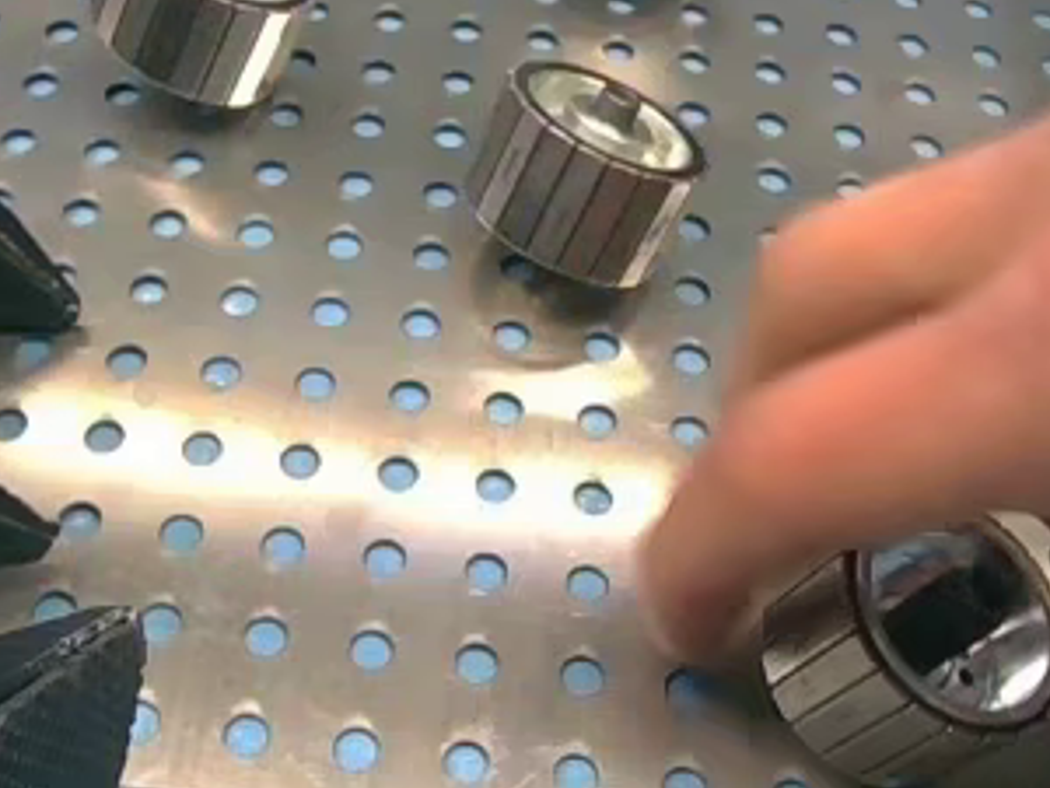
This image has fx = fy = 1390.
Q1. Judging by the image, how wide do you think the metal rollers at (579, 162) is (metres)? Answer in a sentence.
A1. A grasp on the metal rollers at (579, 162) requires a jaw opening of about 0.034 metres.

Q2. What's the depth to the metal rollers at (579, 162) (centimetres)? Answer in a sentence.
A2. The distance from the camera to the metal rollers at (579, 162) is 21.6 centimetres.

